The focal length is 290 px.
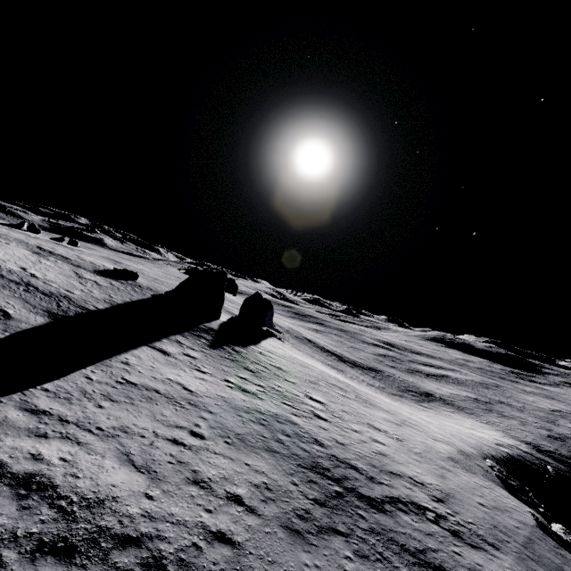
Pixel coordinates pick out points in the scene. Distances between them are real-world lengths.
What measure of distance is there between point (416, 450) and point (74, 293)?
28637mm

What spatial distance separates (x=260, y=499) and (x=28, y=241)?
47.3m

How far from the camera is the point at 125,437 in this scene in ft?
34.0

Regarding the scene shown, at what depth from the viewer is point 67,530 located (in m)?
6.64

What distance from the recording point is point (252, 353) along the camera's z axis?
91.3ft

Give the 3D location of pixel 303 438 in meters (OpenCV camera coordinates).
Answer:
(0.94, 7.84, 14.63)

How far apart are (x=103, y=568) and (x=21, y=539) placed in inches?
73.3

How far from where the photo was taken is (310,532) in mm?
9070

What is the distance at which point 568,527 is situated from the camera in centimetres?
3069

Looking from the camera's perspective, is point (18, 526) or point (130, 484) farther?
point (130, 484)

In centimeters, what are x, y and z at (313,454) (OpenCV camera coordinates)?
(133, 800, 1352)

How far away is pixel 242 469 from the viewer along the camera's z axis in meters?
10.8

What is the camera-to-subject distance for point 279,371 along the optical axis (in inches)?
992

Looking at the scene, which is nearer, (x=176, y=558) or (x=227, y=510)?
(x=176, y=558)

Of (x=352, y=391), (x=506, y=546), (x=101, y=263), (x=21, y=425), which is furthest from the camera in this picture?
(x=101, y=263)

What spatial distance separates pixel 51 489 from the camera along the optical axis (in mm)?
7508

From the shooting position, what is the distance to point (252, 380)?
2036 centimetres

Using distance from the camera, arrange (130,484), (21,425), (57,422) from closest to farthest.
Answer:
1. (130,484)
2. (21,425)
3. (57,422)

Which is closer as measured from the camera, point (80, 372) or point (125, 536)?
point (125, 536)

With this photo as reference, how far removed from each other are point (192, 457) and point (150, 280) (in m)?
40.6

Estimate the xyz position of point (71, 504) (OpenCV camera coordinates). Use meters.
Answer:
(-5.46, 5.59, 7.29)

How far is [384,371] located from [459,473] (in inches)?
2570

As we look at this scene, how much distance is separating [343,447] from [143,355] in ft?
42.8
